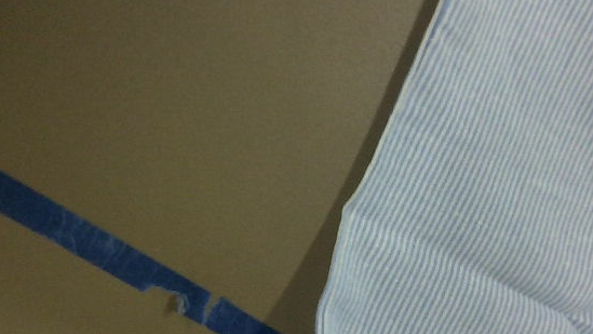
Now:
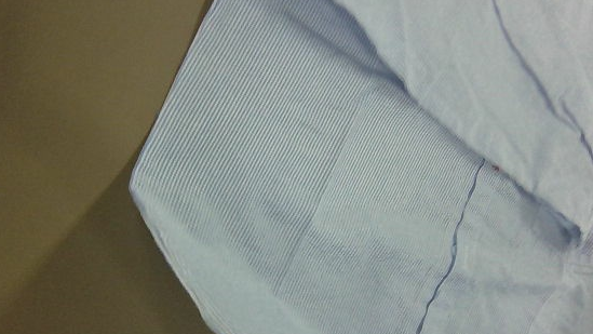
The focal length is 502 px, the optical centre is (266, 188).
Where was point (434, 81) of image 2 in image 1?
out of view
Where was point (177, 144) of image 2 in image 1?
out of view
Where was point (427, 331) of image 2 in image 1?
out of view
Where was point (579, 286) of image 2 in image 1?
out of view
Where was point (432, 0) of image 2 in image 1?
out of view
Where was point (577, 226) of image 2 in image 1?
out of view
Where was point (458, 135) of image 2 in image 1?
out of view
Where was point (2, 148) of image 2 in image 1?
out of view
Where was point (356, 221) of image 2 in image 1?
out of view
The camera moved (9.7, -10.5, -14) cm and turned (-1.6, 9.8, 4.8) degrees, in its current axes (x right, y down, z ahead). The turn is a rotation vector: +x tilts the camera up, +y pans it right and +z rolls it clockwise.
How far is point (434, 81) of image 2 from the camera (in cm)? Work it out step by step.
Same point in image 1: out of view, so can't triangulate
Estimated depth ≈ 40.1 cm
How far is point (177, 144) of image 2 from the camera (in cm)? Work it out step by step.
Same point in image 1: out of view, so can't triangulate
Estimated depth ≈ 32.0 cm
